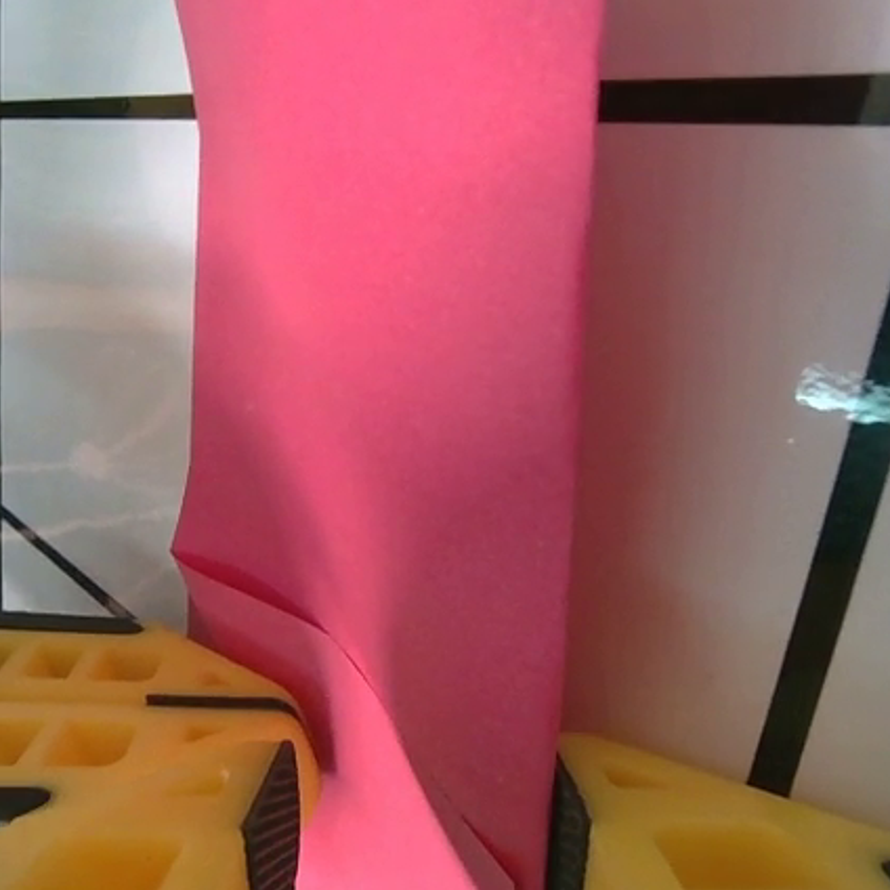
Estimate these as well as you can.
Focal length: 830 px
In gripper coordinates, the offset from the fingertips to the pink paper sheet at column 393, row 110 is 0.2 cm to the left, 6.8 cm up and 3.3 cm forward.
